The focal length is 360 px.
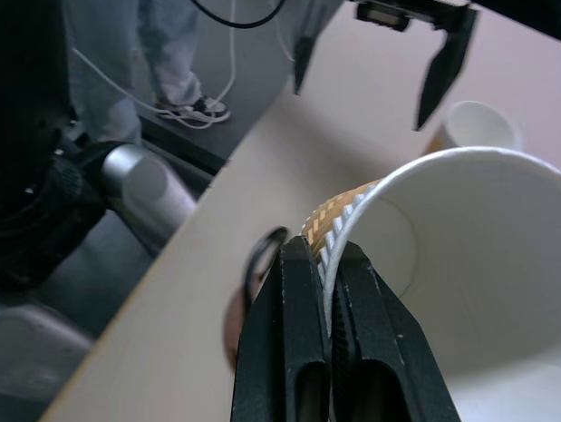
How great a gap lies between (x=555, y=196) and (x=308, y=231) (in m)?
0.059

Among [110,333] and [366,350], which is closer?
[366,350]

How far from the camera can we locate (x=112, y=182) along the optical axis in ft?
1.442

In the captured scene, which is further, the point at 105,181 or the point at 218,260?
the point at 105,181

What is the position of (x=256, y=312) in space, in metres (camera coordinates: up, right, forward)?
(-0.019, -0.004, 0.066)

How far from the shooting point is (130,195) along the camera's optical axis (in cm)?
45.1

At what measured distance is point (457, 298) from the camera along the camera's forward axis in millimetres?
128

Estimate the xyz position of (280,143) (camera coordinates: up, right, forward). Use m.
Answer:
(0.070, 0.000, 0.374)

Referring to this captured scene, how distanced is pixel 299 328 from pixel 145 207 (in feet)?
1.477

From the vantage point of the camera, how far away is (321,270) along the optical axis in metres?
0.073

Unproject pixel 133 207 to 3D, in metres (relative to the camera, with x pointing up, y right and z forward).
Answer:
(0.005, -0.191, 0.463)

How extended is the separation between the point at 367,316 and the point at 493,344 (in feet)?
0.249

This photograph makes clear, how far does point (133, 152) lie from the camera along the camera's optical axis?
17.80 inches

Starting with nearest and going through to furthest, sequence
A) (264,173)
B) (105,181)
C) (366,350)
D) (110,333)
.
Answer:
1. (366,350)
2. (110,333)
3. (264,173)
4. (105,181)

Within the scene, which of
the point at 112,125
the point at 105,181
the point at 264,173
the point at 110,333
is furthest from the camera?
the point at 112,125

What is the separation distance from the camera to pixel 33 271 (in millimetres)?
379

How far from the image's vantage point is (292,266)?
0.072 meters

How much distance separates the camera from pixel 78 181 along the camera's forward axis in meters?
0.391

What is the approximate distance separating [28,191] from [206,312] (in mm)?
207

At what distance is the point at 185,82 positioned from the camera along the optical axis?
1061 mm

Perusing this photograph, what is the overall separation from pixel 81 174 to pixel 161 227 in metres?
0.131
